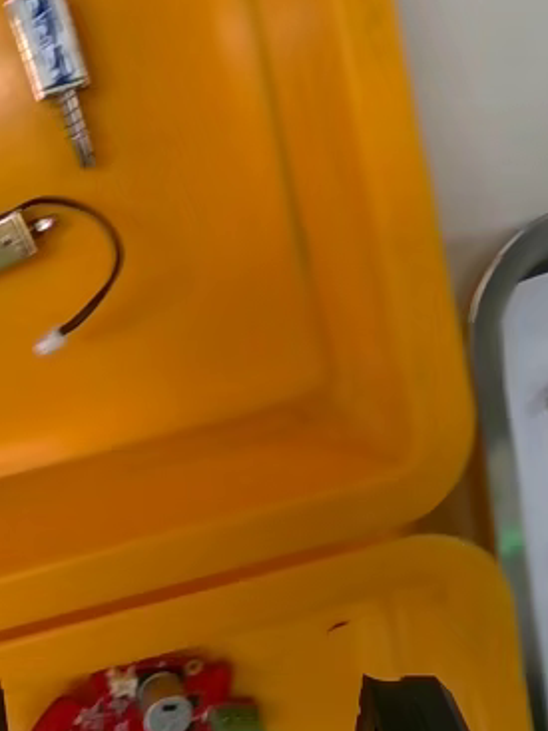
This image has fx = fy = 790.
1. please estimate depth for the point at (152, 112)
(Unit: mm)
244
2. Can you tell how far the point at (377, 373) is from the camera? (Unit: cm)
22.0
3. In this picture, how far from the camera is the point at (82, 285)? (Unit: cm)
25.2
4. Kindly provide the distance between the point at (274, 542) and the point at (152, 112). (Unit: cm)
13.7
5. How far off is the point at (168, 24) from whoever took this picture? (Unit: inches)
9.4
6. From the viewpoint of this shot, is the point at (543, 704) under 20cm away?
No
